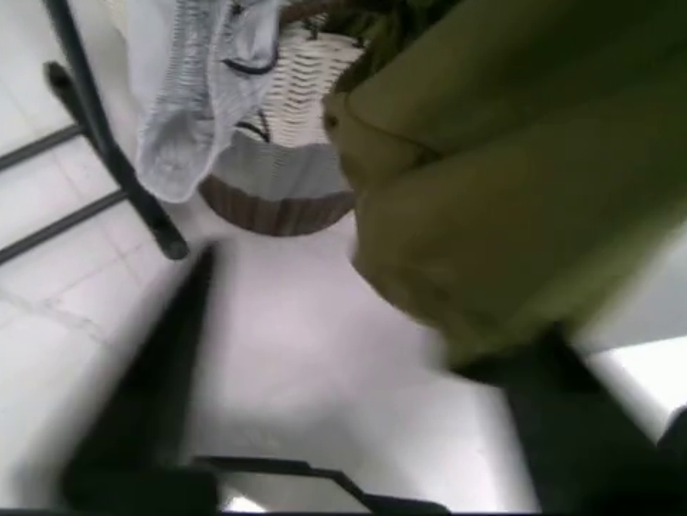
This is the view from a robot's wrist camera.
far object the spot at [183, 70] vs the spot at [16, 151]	the spot at [16, 151]
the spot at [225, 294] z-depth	29 inches
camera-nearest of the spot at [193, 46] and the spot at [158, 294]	the spot at [193, 46]
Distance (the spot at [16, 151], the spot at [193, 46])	23 inches
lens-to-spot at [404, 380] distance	31 inches
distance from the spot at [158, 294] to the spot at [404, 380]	17 inches
